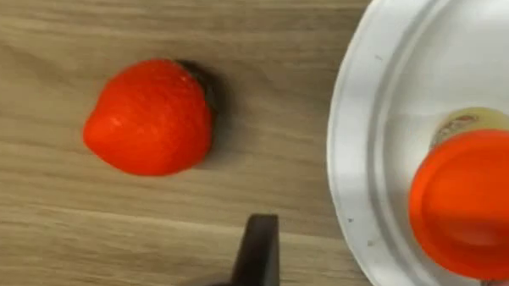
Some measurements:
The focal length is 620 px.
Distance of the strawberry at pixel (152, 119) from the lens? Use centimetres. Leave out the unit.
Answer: 21.7
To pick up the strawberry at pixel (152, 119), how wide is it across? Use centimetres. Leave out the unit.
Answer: 4.2
